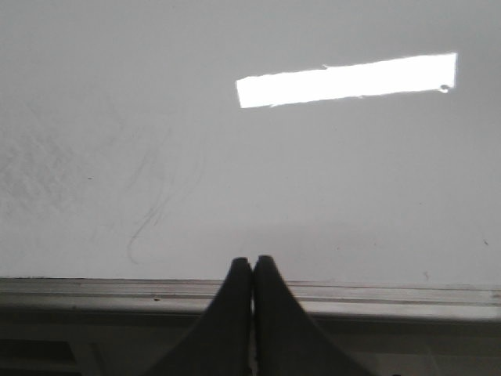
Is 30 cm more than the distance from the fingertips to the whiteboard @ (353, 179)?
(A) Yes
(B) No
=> A
